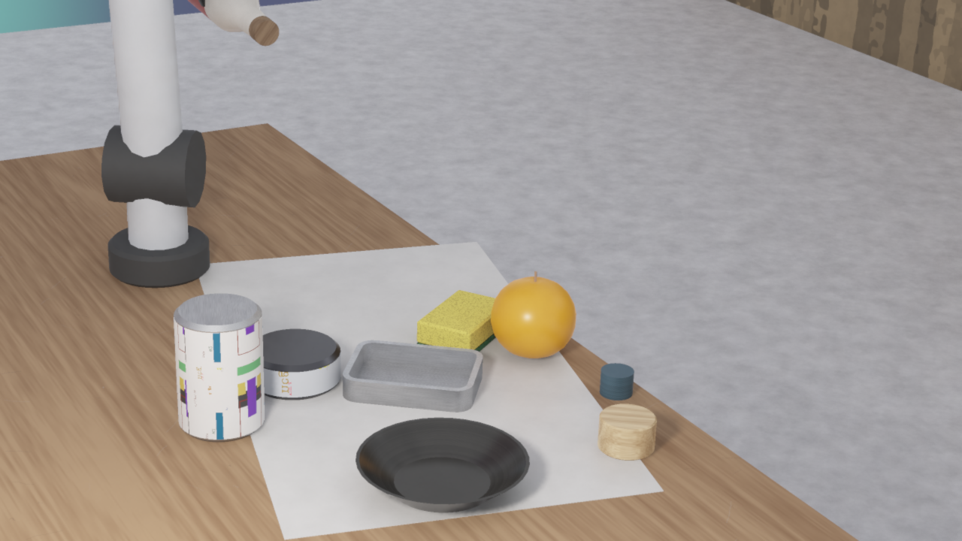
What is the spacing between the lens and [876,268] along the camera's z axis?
13.084ft

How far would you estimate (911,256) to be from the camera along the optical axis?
13.342 feet

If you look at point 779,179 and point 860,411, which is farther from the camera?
point 779,179

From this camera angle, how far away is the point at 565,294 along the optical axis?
1547 mm

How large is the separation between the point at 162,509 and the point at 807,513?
1.693ft

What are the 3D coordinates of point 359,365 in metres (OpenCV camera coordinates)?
(-0.113, 0.089, 1.523)

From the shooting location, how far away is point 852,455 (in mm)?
3126

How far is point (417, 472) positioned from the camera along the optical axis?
4.437 ft

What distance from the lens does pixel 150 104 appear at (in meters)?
1.624

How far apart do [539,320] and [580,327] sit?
211.2cm

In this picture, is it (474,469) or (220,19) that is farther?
(220,19)

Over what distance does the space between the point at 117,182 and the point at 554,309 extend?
474 mm

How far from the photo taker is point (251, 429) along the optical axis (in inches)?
55.23

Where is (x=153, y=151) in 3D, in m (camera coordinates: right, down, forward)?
(-0.330, -0.120, 1.649)

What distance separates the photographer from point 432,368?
1532mm

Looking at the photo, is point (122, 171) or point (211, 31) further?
point (211, 31)

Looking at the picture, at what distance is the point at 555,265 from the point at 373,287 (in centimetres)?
225.5
